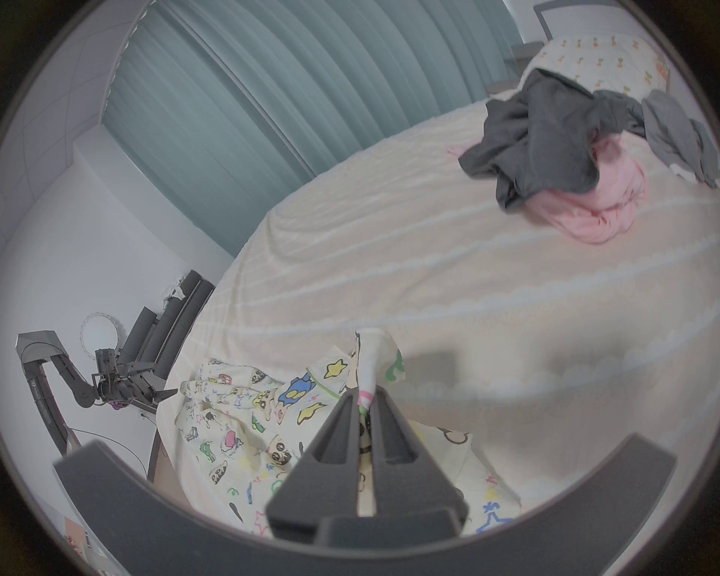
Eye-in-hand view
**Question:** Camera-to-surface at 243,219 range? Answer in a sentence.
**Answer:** Looking through the camera, the surface at 243,219 is about 175.5 centimetres away.

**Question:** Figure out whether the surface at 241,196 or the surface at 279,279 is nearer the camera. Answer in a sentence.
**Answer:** Of the surface at 241,196 and the surface at 279,279, the one nearer the lens is the surface at 279,279.

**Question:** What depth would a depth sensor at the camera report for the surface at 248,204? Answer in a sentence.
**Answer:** Relative to the camera, the surface at 248,204 sits at a depth of 161.9 centimetres.

